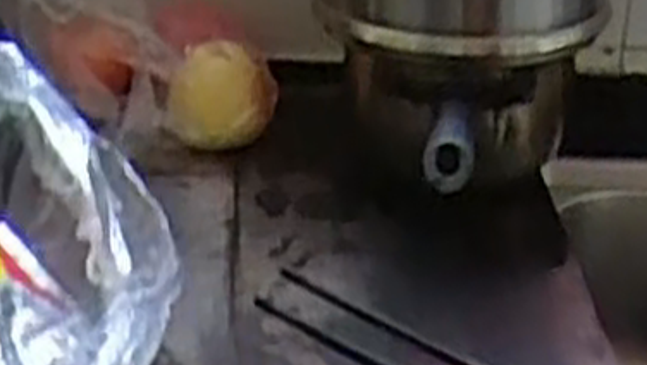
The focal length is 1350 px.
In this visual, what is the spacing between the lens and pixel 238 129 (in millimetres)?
1061

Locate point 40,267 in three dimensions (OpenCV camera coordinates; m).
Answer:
(-0.173, 0.053, 0.848)

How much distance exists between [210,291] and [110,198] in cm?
11.4

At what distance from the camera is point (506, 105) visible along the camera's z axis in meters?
0.964

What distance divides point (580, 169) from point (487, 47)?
0.717 feet

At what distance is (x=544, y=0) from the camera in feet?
3.056

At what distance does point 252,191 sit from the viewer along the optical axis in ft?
3.286

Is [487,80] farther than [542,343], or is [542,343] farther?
[487,80]

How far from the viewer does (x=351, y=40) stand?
976 mm

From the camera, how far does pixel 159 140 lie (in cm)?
102.9

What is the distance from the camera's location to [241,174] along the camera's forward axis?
1023 millimetres

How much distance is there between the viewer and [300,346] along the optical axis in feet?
2.695

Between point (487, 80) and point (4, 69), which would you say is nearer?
point (4, 69)

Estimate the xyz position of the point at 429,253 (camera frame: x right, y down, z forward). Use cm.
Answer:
(7.4, 5.0, 93.6)

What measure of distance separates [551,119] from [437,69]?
0.361 feet

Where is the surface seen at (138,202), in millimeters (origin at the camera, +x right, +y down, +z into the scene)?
(-107, 12, 797)

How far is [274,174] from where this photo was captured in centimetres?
101.9

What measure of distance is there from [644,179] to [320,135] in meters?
0.289

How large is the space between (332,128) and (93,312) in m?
0.288

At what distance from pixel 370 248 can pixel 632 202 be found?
0.287 meters
